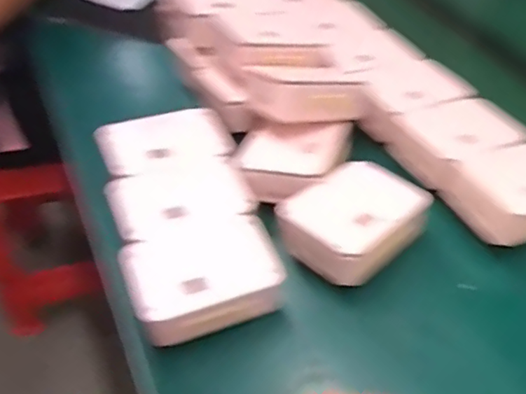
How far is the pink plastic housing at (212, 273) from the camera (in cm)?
52.9
